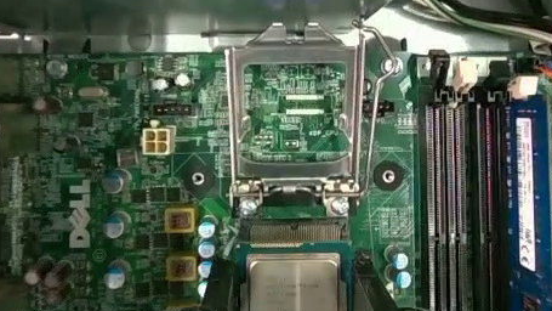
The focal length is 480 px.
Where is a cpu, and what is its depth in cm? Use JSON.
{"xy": [292, 309], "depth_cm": 14.7}
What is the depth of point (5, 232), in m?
0.185
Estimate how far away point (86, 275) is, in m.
0.186
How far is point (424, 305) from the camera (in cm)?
18.7
